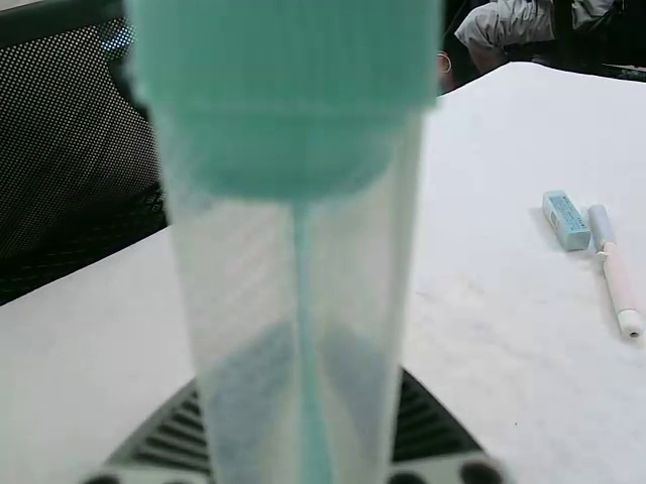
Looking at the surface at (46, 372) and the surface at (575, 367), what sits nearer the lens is the surface at (575, 367).
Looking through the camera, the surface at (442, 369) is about 26.4 cm away.
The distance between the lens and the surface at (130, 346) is 31.7 cm.
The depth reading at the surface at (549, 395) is 24.1 cm.
